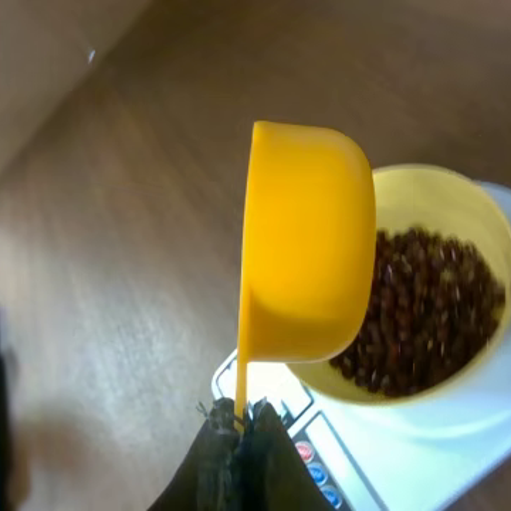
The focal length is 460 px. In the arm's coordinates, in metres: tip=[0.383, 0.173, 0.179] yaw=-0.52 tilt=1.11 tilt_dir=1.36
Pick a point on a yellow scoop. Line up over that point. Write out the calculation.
Yellow scoop: pixel (308, 200)
Spot straight below the gripper: (449, 507)
Gap right in the picture ≈ 0.022 m, after correcting for the viewing angle (in raw pixels, the point is left of the landing spot)
Gap up in the picture ≈ 0.042 m
Picture right, in the arm's axes = (cos(yaw), sin(yaw)) = (cos(-0.52), sin(-0.52)) = (0.868, -0.497)
Picture up, in the arm's axes = (-sin(yaw), cos(yaw)) = (0.497, 0.868)
Move = gap right × picture right + gap up × picture up = 0.022 × (0.868, -0.497) + 0.042 × (0.497, 0.868) = (0.040, 0.026) m
Goal = tip + move = (0.383, 0.173) + (0.040, 0.026) = (0.423, 0.199) m
Length of the move = √(0.040² + 0.026²) = 0.048 m
Lined up before moving (within 0.02 m)? 0.048 ≥ 0.02, so no
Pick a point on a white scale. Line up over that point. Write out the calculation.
White scale: pixel (393, 459)
Spot straight below the gripper: (449, 507)
Gap right in the picture ≈ -0.018 m
Gap up in the picture ≈ 0.021 m
Picture right, in the arm's axes = (cos(yaw), sin(yaw)) = (cos(-0.52), sin(-0.52)) = (0.868, -0.497)
Picture up, in the arm's axes = (-sin(yaw), cos(yaw)) = (0.497, 0.868)
Move = gap right × picture right + gap up × picture up = -0.018 × (0.868, -0.497) + 0.021 × (0.497, 0.868) = (-0.005, 0.027) m
Goal = tip + move = (0.383, 0.173) + (-0.005, 0.027) = (0.378, 0.200) m
Length of the move = √((-0.005)² + 0.027²) = 0.027 m
Lined up before moving (within 0.02 m)? 0.027 ≥ 0.02, so no
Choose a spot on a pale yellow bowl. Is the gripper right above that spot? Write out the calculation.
Pale yellow bowl: pixel (429, 198)
Spot straight below the gripper: (449, 507)
Gap right in the picture ≈ 0.035 m, after correcting for the viewing angle (in raw pixels, the point is left of the landing spot)
Gap up in the picture ≈ 0.131 m
Picture right, in the arm's axes = (cos(yaw), sin(yaw)) = (cos(-0.52), sin(-0.52)) = (0.868, -0.497)
Picture up, in the arm's axes = (-sin(yaw), cos(yaw)) = (0.497, 0.868)
Move = gap right × picture right + gap up × picture up = 0.035 × (0.868, -0.497) + 0.131 × (0.497, 0.868) = (0.095, 0.096) m
Goal = tip + move = (0.383, 0.173) + (0.095, 0.096) = (0.478, 0.269) m
Length of the move = √(0.095² + 0.096²) = 0.135 m
Lined up (within 0.02 m)? 0.135 ≥ 0.02, so no
